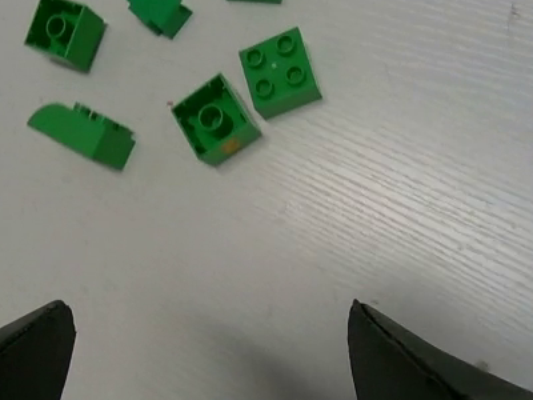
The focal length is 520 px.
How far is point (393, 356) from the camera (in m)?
0.112
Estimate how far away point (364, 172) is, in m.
0.255
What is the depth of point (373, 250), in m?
0.253
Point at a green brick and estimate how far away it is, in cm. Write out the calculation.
Location: (277, 68)
Edge pixels: (267, 40), (290, 108)
Span in the image = sqrt((290 - 267)^2 + (108 - 40)^2) = 72 px
Physical span ≈ 3.4 cm
Depth = focal length * physical span / span in the image = 520 * 3.4 / 72 = 24.6 cm
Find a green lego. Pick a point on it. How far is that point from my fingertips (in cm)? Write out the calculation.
Where the fingertips would meet: pixel (210, 315), depth ≈ 14.9 cm
Green lego: pixel (67, 32), depth ≈ 29.0 cm
Forward = object depth - fingertip depth = 29.0 - 14.9 = 14.1 cm
Right of the fingertips ≈ -8.6 cm
Down from the fingertips ≈ -14.2 cm
Total distance = sqrt(forward^2 + right^2 + down^2) = sqrt(14.1^2 + (-8.6)^2 + (-14.2)^2) = 21.8 cm
